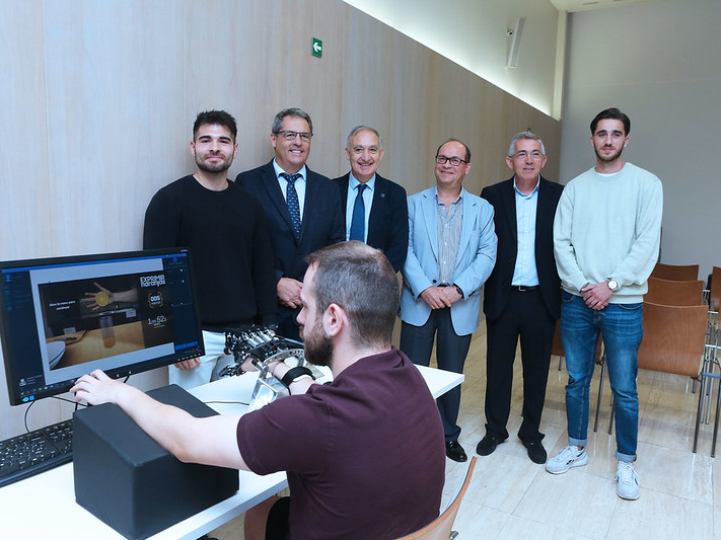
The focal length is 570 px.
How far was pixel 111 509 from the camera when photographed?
1.15 metres

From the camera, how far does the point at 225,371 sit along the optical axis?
1.90m

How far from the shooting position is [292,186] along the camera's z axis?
2.88 m

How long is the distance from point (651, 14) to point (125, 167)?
810 cm

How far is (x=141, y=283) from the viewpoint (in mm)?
1631

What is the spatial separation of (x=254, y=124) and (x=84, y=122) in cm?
97

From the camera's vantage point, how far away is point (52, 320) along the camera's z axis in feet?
4.66

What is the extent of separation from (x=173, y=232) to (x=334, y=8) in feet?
6.64

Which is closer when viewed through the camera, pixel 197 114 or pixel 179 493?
pixel 179 493

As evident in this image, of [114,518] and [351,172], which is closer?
[114,518]

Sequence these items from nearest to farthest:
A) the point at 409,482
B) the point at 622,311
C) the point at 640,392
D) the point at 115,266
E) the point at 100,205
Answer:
the point at 409,482
the point at 115,266
the point at 100,205
the point at 622,311
the point at 640,392

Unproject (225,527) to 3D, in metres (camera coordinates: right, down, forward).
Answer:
(-0.59, 1.13, 2.46)

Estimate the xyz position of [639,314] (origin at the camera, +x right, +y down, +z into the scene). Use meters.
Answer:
(1.41, 0.23, 2.87)

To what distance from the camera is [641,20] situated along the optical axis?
801 cm

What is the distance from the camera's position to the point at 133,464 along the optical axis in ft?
3.52

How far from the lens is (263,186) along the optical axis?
2.82m

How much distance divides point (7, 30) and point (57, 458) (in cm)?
157

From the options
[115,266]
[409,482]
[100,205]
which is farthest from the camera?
[100,205]

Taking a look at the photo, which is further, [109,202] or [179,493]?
[109,202]

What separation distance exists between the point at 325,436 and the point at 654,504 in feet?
7.87

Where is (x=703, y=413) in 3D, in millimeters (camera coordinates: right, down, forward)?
(2342, 984, 3891)

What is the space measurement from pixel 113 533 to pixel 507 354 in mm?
2507

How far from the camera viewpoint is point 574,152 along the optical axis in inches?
343
